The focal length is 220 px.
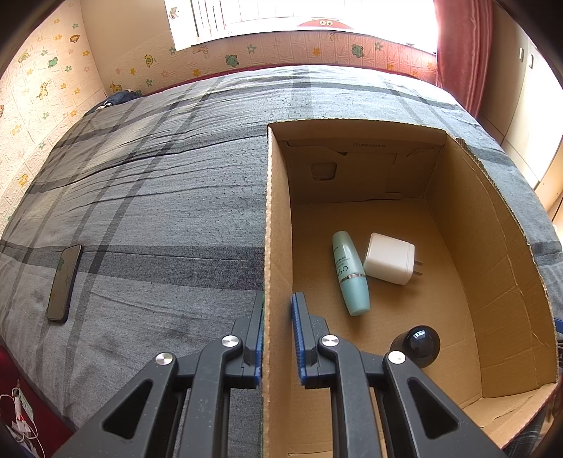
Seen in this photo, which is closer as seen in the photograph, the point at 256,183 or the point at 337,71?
the point at 256,183

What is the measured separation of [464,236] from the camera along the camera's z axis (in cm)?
17.9

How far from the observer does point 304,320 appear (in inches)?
3.71

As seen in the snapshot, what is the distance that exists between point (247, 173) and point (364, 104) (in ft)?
1.28

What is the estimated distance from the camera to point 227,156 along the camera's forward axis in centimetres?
35.3

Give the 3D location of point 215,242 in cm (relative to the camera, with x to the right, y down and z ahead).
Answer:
(-7.4, -0.2, 25.4)

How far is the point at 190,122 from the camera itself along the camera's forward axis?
1.544ft

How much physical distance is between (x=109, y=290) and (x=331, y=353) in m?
0.29

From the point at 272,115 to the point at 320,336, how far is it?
476 millimetres

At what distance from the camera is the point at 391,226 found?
0.788 ft

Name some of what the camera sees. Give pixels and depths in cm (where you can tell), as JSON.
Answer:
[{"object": "cardboard box", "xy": [276, 226]}, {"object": "dark phone", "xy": [64, 284]}, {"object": "white plug adapter", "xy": [389, 259], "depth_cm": 18.7}, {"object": "teal bottle", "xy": [350, 273], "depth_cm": 19.0}]

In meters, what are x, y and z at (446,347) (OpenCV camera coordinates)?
(0.172, 0.105, 0.152)

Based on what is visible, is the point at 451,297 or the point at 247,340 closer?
the point at 247,340

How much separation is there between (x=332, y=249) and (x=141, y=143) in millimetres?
554

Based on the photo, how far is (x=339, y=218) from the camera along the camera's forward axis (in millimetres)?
256

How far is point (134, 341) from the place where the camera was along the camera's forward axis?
0.19 m

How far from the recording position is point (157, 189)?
0.33 m

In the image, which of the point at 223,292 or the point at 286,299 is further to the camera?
the point at 223,292
